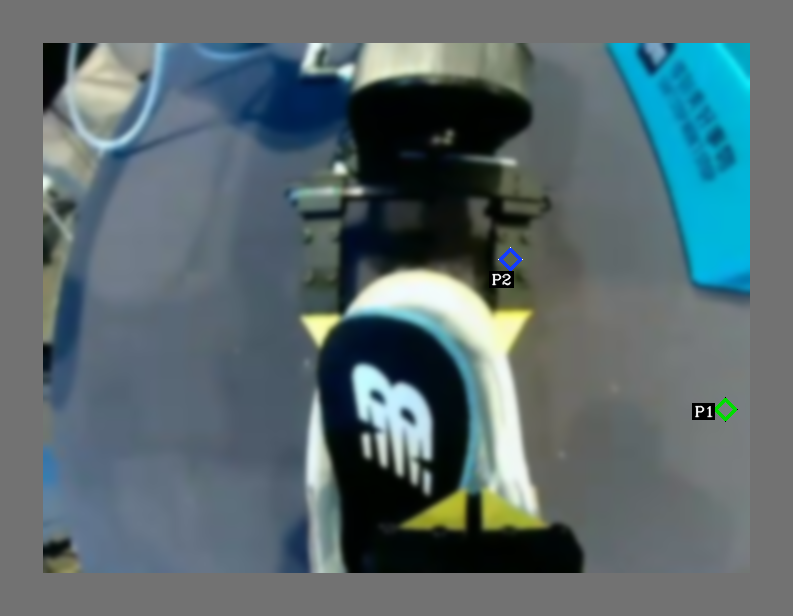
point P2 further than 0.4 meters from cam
no

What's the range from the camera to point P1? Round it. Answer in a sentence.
Along the camera's viewing axis, point P1 is 0.19 meters out.

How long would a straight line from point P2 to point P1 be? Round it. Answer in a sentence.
From point P2 to point P1 it is 0.25 meters.

